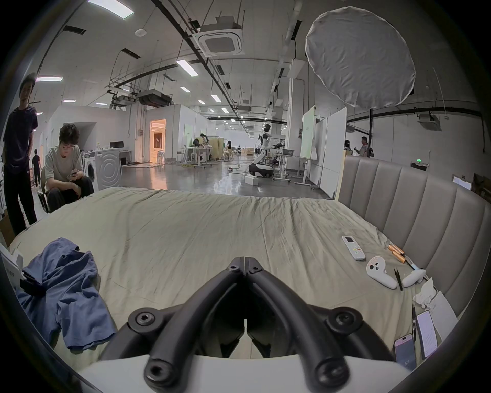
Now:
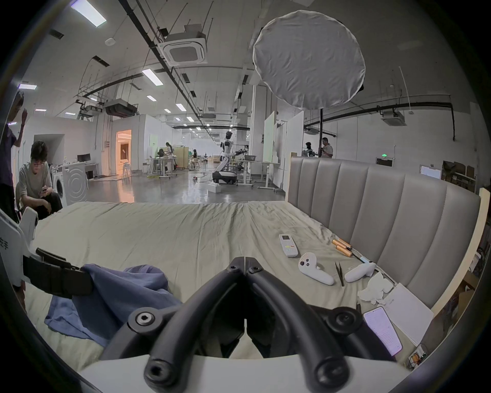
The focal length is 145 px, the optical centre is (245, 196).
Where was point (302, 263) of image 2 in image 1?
[371, 267]
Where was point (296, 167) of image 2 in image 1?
[352, 167]
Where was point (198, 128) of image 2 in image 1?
[232, 120]
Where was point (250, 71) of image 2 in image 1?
[286, 64]
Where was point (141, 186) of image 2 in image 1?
[174, 174]
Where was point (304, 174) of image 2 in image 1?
[360, 175]
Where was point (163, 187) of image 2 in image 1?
[197, 176]
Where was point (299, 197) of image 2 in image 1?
[353, 198]
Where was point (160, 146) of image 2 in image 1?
[195, 136]
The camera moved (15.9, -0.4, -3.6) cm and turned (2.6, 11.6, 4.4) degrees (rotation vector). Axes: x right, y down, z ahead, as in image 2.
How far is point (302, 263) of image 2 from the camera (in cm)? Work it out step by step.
Same point in image 1: (371, 267)
Lens distortion: too large to triangulate
Depth ≈ 39.4 cm
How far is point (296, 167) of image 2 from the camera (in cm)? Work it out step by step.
Same point in image 1: (352, 167)
Lens distortion: too large to triangulate
Depth ≈ 92.3 cm
